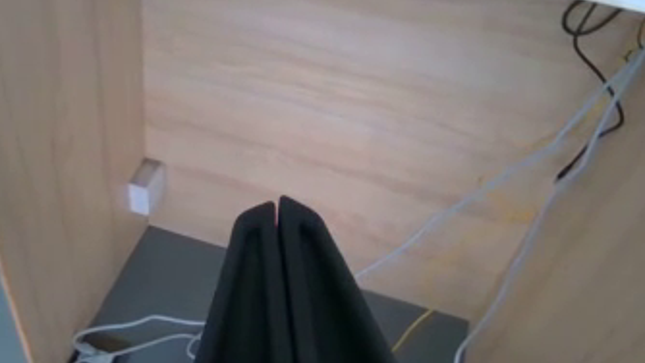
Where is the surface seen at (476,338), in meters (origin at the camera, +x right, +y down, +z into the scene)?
(0.301, 0.315, 1.291)

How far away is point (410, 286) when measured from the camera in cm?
137.0

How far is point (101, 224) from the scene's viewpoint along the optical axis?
44.24 inches

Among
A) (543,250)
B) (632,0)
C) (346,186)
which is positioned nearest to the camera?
(632,0)

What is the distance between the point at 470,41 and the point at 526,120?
162 mm

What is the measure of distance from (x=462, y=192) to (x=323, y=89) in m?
0.310

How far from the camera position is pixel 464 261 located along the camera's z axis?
128.6cm

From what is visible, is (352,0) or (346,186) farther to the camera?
(346,186)

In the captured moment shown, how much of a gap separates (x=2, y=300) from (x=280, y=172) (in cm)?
61.5

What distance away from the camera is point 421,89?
41.75 inches

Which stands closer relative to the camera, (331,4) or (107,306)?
(331,4)

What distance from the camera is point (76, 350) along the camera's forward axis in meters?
1.152

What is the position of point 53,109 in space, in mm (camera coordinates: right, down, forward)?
(-369, -100, 851)

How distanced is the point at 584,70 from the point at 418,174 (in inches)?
12.08

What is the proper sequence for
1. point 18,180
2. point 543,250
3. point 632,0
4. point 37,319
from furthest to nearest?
point 543,250 → point 37,319 → point 18,180 → point 632,0

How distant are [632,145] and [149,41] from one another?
748 millimetres

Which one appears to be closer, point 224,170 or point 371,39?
point 371,39

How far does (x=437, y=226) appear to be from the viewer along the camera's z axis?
4.061 ft

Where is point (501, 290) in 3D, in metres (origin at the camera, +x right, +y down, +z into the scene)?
(0.331, 0.208, 1.235)

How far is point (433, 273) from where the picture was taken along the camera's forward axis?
4.356 ft

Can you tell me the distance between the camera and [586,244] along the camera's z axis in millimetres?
934

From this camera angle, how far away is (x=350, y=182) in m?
1.215

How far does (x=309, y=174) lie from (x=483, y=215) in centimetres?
32.0
